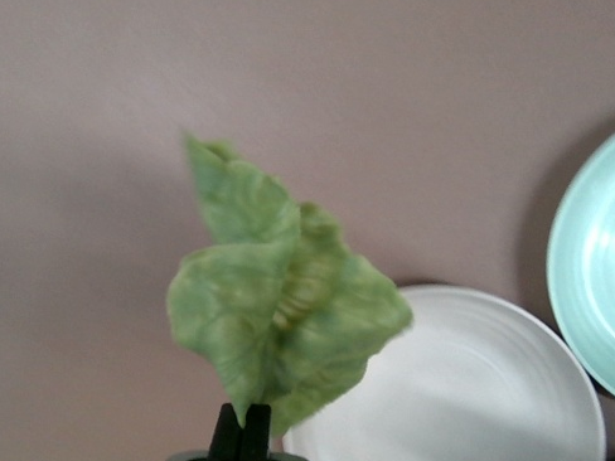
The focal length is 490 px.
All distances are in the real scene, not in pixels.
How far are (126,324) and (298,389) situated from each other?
255mm

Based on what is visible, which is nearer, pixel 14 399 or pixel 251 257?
pixel 251 257

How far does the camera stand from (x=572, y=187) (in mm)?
299

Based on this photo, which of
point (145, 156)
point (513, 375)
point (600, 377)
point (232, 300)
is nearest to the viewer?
point (232, 300)

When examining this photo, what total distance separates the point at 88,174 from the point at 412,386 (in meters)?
0.287

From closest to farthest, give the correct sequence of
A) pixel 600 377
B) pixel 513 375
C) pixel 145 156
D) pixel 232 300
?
1. pixel 232 300
2. pixel 600 377
3. pixel 513 375
4. pixel 145 156

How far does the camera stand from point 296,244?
157 millimetres

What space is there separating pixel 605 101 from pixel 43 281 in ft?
1.383

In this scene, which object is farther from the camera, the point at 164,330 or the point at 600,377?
the point at 164,330

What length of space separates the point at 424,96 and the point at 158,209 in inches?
8.09

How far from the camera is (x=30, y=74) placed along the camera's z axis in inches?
14.81

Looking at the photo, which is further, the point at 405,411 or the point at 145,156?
the point at 145,156

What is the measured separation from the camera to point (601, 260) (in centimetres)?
31.1

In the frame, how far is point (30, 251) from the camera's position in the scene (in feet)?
1.249

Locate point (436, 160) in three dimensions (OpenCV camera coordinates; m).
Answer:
(0.086, -0.046, 0.336)

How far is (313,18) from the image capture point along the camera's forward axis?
13.60 inches

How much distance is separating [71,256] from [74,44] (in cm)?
16.3

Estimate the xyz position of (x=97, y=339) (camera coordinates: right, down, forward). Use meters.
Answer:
(-0.168, 0.087, 0.374)

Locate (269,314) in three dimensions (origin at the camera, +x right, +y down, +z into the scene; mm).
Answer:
(-12, 26, 149)

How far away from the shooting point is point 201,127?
1.176ft

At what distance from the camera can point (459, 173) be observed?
0.334 m

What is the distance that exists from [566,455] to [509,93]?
0.766 feet

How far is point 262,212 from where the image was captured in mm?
153
